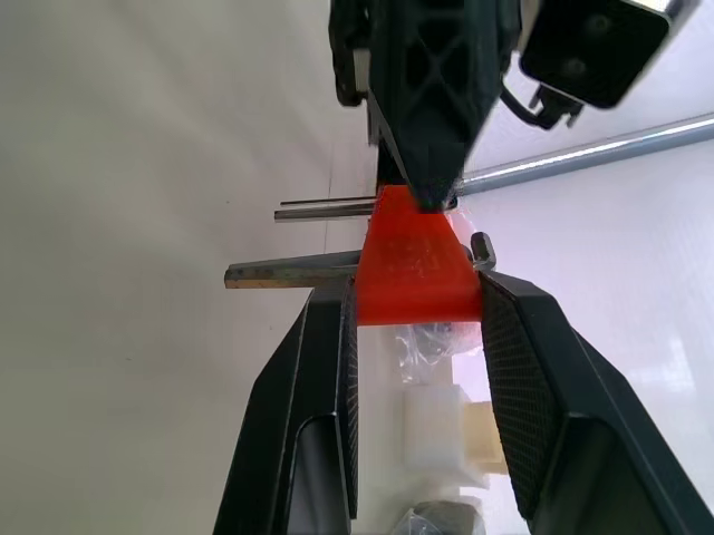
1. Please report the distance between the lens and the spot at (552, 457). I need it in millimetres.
61 mm
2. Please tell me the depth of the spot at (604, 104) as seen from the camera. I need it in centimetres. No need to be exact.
16 cm
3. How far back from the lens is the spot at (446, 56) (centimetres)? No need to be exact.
8 cm
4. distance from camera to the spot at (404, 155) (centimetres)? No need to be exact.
9 cm
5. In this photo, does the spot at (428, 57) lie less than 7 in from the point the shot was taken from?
Yes
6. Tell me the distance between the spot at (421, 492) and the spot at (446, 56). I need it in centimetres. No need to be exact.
46 cm
